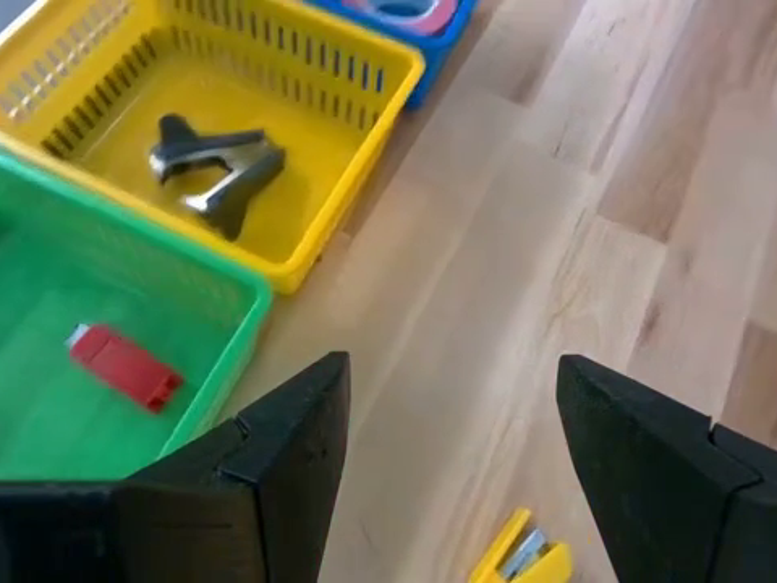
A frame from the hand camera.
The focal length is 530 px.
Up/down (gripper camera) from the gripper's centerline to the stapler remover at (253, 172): up
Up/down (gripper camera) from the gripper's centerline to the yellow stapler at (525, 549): down
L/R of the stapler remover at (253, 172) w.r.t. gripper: left
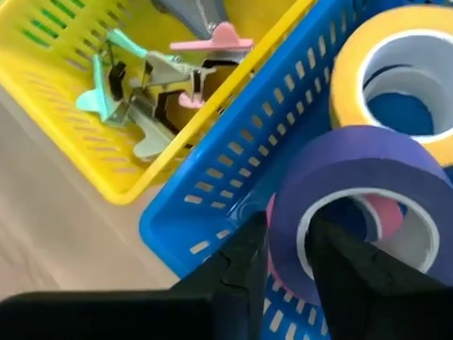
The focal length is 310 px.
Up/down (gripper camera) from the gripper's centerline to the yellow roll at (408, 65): up
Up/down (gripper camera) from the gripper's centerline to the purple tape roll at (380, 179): up
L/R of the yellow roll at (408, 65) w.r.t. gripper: right
